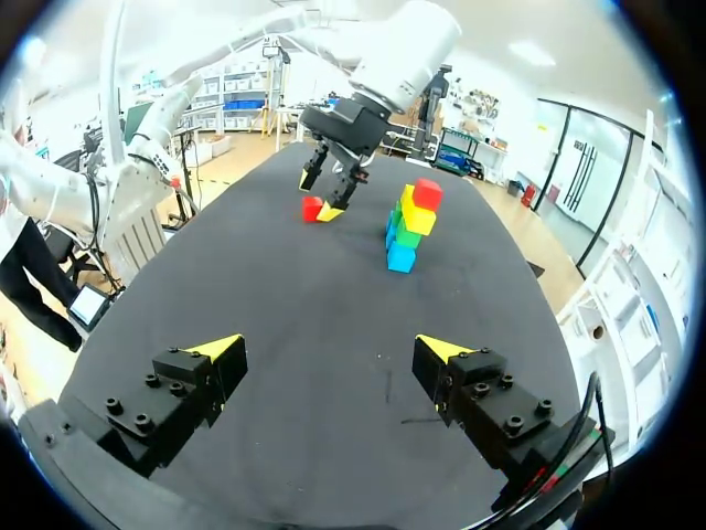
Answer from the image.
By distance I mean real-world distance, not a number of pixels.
Let me check the distance from the point at (249, 144) to the point at (453, 255).
~4.06 m

Tell me the distance from the viewpoint to the point at (487, 192).
~3.24 m

I'd like to know which is nearer the camera: the point at (453, 255) or the point at (266, 334).
The point at (266, 334)

Find the real distance, not the image one, between the point at (487, 192) and the point at (417, 281).
~3.95 m

